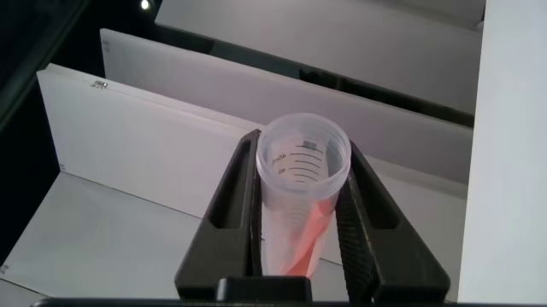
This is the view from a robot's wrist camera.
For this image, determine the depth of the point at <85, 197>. 111 centimeters
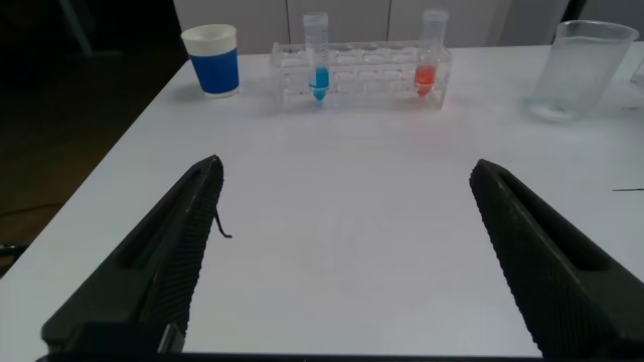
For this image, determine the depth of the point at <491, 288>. 25 centimeters
